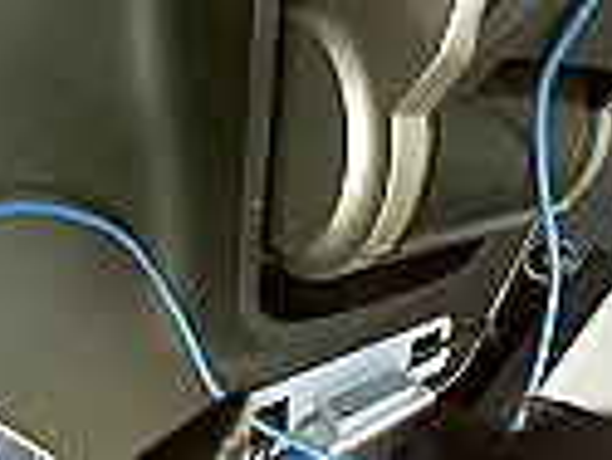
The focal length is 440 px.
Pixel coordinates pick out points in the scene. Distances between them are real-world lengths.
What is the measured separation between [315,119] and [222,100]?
0.136ft

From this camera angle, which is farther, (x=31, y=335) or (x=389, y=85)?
(x=31, y=335)

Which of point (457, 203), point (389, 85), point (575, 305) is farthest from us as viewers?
point (575, 305)

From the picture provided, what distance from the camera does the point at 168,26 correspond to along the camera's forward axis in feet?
0.577

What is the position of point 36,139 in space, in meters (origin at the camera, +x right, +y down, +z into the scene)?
(-0.102, -0.034, 0.166)

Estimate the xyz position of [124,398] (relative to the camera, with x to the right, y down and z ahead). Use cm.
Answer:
(-9.1, 8.5, 21.6)

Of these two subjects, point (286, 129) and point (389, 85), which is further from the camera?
point (286, 129)

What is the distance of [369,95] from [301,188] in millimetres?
48

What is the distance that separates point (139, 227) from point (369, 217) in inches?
4.15

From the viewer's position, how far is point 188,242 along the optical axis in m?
0.207

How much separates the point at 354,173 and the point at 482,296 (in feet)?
0.957

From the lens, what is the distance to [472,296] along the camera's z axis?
1.269 ft

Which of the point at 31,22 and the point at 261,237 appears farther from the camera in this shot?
the point at 261,237

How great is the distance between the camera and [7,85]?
15.6cm

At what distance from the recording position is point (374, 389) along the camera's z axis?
0.308 metres

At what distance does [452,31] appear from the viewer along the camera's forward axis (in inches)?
5.03

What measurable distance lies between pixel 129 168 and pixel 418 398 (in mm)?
250

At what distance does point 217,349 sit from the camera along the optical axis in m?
0.236

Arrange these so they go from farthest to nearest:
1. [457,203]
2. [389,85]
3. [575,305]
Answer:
[575,305] > [457,203] > [389,85]

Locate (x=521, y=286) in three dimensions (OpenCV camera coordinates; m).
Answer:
(0.626, 0.164, 1.274)

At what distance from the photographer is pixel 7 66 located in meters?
0.154

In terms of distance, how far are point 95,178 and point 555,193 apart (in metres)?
0.221

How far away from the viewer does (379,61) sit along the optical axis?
0.145m
